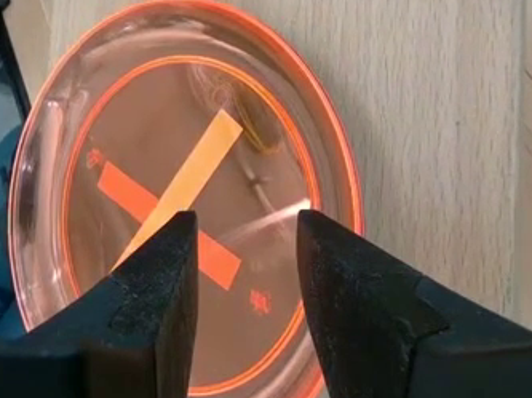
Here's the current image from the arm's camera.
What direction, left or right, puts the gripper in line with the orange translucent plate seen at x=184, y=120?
left
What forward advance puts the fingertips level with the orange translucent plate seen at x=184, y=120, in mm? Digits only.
84
